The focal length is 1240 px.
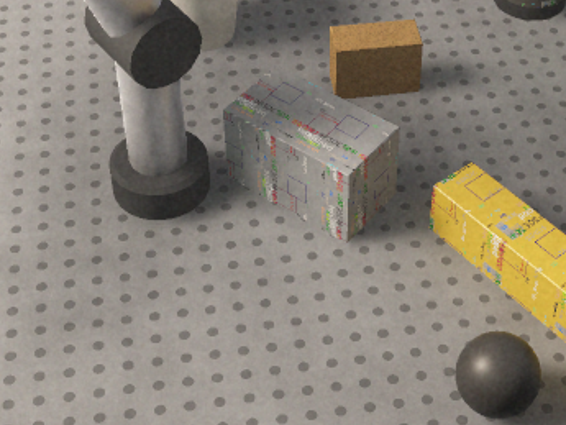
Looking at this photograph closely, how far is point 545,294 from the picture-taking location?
2.817ft

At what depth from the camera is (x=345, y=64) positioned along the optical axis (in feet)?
3.34

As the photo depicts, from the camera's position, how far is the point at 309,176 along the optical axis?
91.3 cm

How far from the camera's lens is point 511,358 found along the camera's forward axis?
792mm

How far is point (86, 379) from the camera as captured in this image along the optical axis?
0.86 metres

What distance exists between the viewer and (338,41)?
101.3 centimetres

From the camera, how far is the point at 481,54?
108.3 centimetres

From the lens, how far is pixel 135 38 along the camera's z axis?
82.7cm
